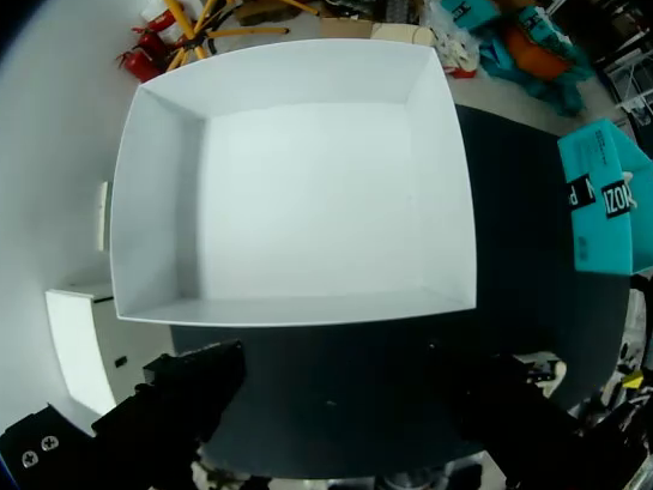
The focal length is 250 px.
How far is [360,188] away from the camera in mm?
344

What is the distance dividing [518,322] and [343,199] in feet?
1.207

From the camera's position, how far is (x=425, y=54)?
0.218 metres

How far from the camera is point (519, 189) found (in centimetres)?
34.2

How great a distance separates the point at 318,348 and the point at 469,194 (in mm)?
276

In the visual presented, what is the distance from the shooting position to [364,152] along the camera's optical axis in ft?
1.132

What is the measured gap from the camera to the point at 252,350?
34.1 centimetres

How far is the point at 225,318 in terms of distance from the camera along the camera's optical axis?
0.773 ft

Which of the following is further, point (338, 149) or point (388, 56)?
point (338, 149)

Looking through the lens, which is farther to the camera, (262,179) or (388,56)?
(262,179)

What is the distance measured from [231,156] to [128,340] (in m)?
0.614

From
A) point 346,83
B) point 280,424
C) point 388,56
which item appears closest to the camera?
point 388,56

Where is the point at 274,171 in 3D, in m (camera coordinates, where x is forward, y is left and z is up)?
(0.347, 0.074, 0.105)

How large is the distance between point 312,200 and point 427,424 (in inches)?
16.39

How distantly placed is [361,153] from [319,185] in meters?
0.076

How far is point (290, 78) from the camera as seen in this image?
0.279 metres

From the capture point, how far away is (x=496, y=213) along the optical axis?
0.341 m

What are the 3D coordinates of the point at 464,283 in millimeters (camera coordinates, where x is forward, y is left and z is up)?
(218, -134, -36)

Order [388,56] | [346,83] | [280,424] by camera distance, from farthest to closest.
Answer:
[280,424] > [346,83] > [388,56]

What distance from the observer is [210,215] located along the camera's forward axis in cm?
34.8

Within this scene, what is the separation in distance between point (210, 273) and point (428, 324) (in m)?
0.330

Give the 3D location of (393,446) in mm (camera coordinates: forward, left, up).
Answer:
(330, -116, -353)
